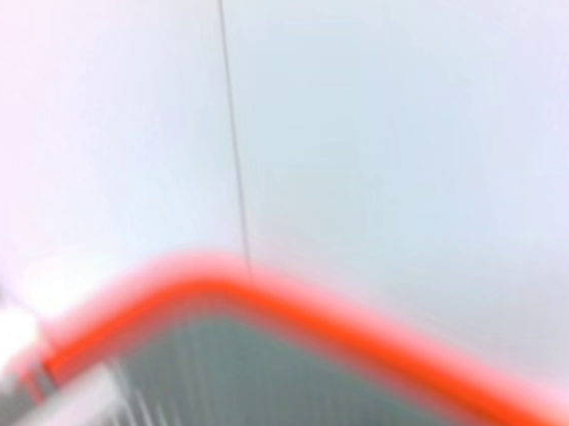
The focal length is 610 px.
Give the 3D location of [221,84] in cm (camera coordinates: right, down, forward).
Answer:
(-3.6, -7.3, 35.0)

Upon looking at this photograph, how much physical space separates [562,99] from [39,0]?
330 millimetres

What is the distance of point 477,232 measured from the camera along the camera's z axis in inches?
11.77

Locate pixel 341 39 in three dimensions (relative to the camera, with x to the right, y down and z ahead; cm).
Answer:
(2.7, -8.1, 28.8)

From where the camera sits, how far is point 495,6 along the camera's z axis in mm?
239

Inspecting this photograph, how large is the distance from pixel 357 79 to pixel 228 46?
0.258ft

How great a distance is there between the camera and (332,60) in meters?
0.30

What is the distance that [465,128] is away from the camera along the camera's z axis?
276 millimetres

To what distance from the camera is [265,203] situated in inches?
14.91

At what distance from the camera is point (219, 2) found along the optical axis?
12.58 inches

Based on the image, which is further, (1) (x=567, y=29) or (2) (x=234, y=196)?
(2) (x=234, y=196)

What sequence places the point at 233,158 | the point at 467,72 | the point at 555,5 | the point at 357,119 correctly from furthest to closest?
the point at 233,158, the point at 357,119, the point at 467,72, the point at 555,5

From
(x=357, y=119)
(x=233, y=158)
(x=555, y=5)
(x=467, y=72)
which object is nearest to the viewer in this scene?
(x=555, y=5)

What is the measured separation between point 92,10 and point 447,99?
0.759 feet

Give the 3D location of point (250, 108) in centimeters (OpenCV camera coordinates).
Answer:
(-1.9, -5.9, 34.7)

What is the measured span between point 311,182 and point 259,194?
0.04 metres

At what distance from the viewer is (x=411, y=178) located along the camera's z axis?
305 millimetres

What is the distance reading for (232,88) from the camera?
34.6 centimetres

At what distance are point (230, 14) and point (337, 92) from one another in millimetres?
70

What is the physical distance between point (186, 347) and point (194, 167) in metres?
0.12

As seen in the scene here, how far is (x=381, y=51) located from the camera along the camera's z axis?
0.918 feet

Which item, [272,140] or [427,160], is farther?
[272,140]

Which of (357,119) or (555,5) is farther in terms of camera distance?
(357,119)
